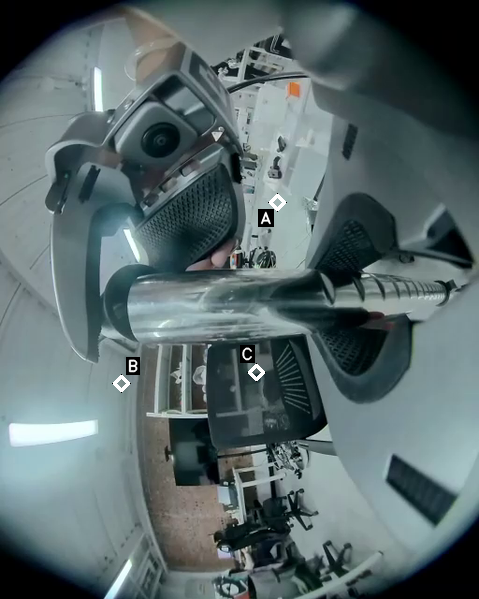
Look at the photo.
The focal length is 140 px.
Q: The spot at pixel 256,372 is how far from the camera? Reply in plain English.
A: The spot at pixel 256,372 lies at roughly 64 centimetres from the camera.
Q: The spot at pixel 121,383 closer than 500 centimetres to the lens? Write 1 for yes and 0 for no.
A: 1
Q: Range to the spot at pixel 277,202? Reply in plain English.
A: The camera's distance to the spot at pixel 277,202 comes out to 207 centimetres.
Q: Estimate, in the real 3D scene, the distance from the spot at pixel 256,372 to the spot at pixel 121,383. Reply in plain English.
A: As the crow flies, the spot at pixel 256,372 to the spot at pixel 121,383 is 342 centimetres.
